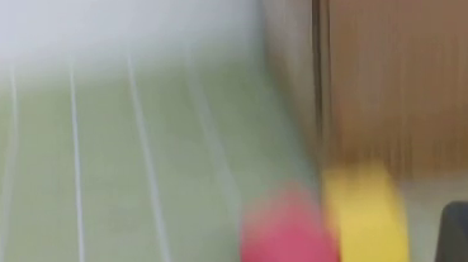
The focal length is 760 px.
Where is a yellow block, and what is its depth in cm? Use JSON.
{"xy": [367, 230], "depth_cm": 40.5}
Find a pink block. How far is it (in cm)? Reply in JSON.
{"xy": [291, 257], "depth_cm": 39.3}
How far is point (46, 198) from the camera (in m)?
0.53
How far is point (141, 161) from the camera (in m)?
0.56
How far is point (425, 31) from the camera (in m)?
0.42
